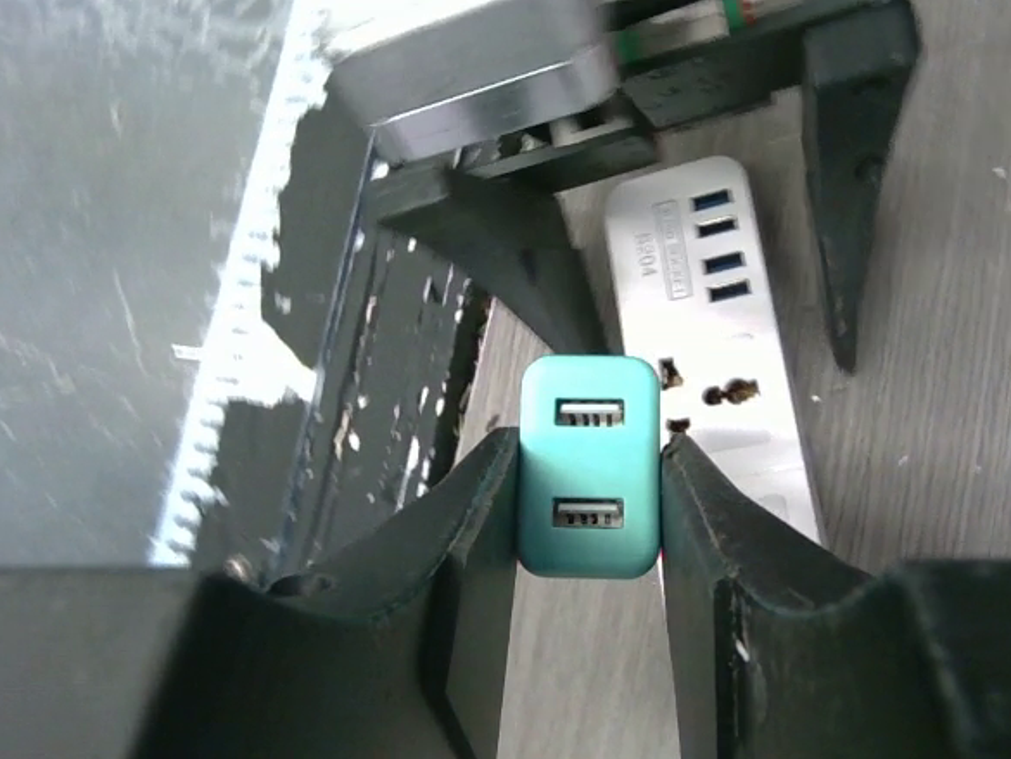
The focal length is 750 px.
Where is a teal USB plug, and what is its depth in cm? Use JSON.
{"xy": [588, 535], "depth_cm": 13.1}
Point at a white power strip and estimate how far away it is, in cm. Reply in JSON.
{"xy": [695, 305], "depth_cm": 23.7}
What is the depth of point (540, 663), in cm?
26.5
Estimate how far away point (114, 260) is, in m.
0.366
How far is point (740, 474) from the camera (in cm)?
22.4
